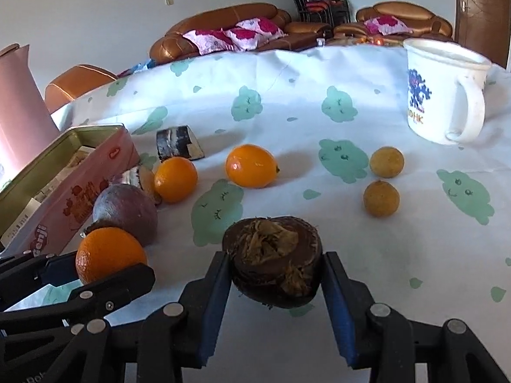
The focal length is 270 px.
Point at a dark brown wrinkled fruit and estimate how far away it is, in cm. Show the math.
Position in the image: (276, 254)
Endpoints: (231, 262), (321, 262)
Size in pixels = 321 - 231 = 90 px
True size ≈ 3.9 cm
Depth = focal length * true size / size in pixels = 270 * 3.9 / 90 = 11.7 cm
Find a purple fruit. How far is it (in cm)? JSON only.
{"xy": [125, 207], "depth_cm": 16.2}
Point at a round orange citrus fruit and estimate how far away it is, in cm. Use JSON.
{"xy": [108, 250], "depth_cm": 12.8}
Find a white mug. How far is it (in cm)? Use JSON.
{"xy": [438, 66], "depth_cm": 19.0}
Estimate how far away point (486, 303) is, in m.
0.114
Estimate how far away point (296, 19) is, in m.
3.573
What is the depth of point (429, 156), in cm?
22.7
